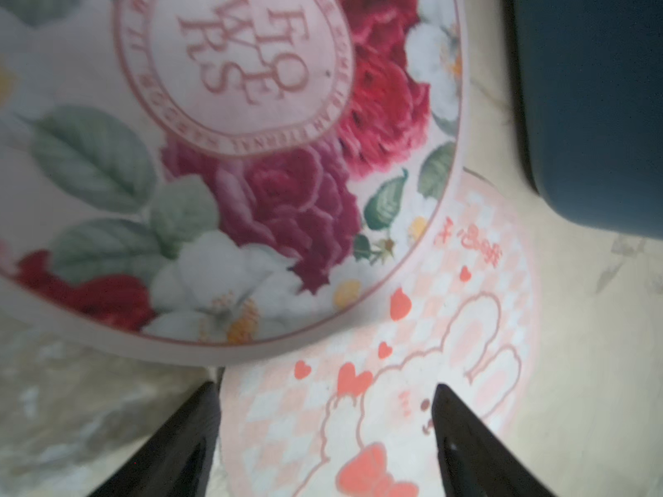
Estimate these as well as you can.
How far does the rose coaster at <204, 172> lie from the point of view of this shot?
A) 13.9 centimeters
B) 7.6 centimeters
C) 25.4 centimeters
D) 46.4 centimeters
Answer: B
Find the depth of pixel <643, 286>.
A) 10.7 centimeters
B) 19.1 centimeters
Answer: B
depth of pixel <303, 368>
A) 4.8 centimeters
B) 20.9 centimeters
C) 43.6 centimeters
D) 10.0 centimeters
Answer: D
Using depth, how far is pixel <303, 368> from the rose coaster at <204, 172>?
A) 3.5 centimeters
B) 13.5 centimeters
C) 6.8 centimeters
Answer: C
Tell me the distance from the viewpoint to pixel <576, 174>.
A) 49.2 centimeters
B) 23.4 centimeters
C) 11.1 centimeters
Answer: C
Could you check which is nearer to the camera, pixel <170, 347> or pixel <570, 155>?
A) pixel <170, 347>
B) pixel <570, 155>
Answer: A
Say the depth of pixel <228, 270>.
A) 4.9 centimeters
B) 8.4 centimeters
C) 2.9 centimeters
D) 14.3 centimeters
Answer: B
